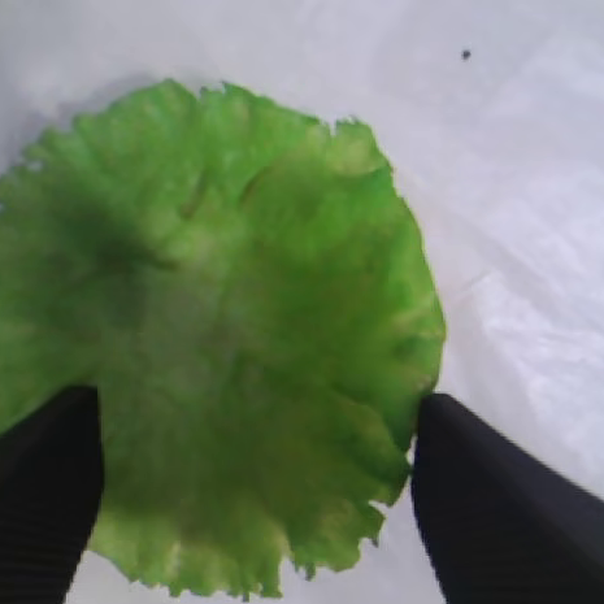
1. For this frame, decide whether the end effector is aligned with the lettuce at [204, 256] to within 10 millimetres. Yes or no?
no
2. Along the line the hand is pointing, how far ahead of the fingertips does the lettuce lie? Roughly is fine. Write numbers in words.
thirty millimetres
